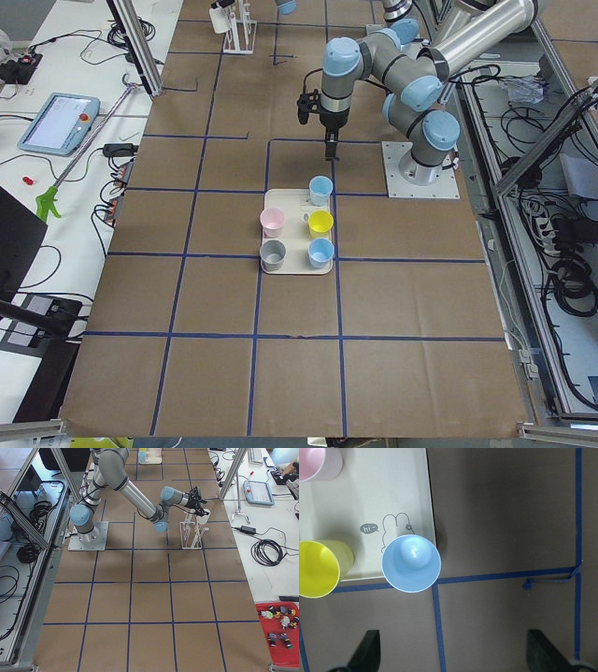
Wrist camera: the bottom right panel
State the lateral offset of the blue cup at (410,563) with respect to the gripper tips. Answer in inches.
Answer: I'd say 2.1 in left.
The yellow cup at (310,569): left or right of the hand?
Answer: Left!
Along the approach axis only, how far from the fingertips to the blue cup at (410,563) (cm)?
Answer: Still 21.2 cm.
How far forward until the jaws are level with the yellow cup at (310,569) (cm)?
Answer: 19.0 cm more.
